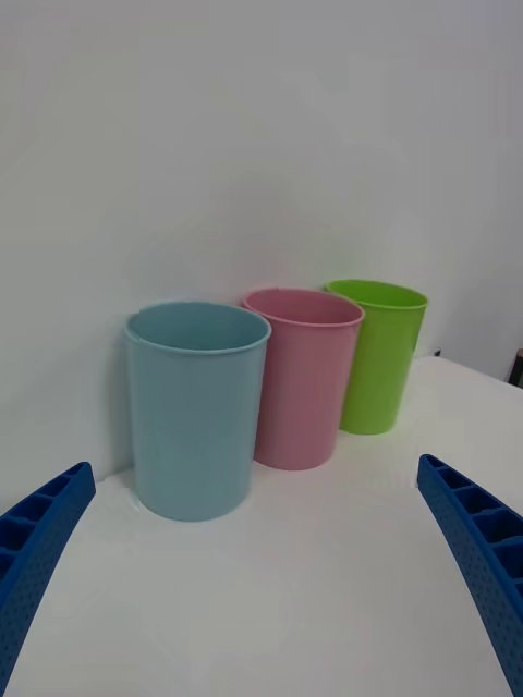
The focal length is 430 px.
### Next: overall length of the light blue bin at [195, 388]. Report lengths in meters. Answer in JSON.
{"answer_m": 0.266}

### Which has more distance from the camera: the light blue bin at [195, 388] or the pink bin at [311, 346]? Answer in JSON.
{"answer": "pink bin"}

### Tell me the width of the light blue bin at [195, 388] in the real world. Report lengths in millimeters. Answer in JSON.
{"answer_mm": 144}

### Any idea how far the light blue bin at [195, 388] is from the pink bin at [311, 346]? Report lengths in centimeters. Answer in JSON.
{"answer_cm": 16.7}

